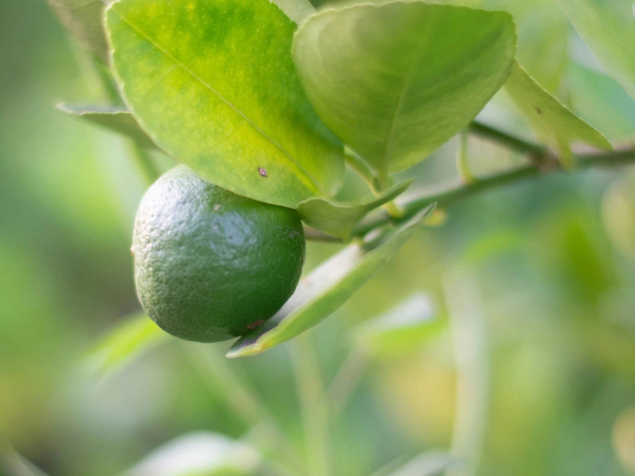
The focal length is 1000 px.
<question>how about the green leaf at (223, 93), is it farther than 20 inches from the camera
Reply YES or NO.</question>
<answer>NO</answer>
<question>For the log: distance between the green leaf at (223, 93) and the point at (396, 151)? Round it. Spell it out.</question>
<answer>two inches</answer>
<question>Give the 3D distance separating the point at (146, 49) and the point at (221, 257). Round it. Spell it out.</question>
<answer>two inches</answer>
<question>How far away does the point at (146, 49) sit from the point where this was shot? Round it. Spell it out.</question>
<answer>nine inches</answer>
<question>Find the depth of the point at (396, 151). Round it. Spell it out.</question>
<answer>ten inches</answer>
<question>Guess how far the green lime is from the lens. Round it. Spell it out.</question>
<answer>ten inches</answer>
